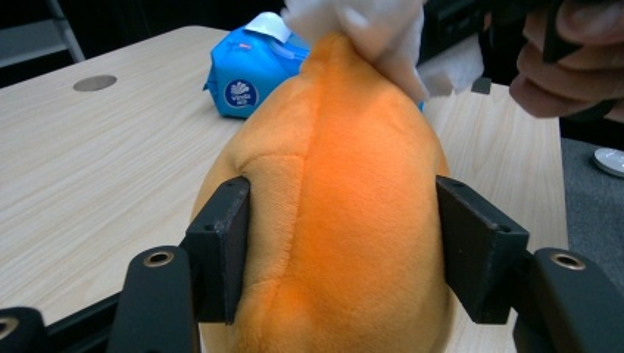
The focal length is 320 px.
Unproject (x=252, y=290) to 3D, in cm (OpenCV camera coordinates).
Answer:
(-1.4, 2.7, 7.7)

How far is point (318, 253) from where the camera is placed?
0.076m

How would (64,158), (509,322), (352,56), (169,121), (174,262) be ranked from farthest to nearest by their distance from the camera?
(169,121) → (64,158) → (509,322) → (352,56) → (174,262)

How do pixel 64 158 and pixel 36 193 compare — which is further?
pixel 64 158

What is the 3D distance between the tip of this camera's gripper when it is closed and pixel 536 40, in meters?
0.122

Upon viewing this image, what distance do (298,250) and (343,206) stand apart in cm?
1.5

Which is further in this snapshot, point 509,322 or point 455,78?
point 509,322

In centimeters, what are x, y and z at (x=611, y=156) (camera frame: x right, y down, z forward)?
(124.4, -8.4, 131.8)

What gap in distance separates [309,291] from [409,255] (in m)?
0.025

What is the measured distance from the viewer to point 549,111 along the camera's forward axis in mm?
165

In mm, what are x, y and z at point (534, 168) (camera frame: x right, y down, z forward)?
(196, -7, 279)

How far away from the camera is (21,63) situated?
159.6 centimetres

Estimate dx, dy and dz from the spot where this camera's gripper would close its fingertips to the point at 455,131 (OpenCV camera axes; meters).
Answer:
(0.136, -0.053, 0.209)

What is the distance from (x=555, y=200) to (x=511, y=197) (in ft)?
0.111

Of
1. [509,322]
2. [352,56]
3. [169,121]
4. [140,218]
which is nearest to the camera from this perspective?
[352,56]

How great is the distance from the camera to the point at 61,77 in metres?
0.417

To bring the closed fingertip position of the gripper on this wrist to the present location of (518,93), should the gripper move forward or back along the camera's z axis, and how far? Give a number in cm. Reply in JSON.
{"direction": "forward", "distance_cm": 5.9}

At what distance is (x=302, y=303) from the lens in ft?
0.239

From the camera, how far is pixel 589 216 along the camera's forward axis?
1.133 m

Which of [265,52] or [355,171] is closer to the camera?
[355,171]

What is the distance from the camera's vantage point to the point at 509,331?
171mm

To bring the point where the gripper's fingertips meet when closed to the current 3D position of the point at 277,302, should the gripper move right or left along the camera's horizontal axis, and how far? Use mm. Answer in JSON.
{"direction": "left", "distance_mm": 18}

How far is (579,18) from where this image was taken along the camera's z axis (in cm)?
10.7

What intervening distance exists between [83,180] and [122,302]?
26.5cm

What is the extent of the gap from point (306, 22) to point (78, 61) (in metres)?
2.096

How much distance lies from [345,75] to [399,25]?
0.024 metres

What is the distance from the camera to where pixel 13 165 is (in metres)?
0.278
